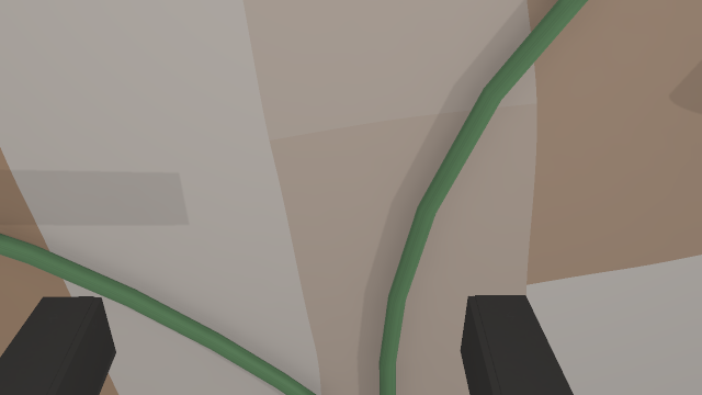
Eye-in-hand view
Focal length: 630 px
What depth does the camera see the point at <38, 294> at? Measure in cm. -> 16.3 cm.
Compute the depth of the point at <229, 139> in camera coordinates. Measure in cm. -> 14.2 cm.
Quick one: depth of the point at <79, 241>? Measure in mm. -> 155 mm.
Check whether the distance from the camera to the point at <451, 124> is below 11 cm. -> No.
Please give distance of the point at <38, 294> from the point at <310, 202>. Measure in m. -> 0.076 m.
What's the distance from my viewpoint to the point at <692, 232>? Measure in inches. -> 6.3 in.
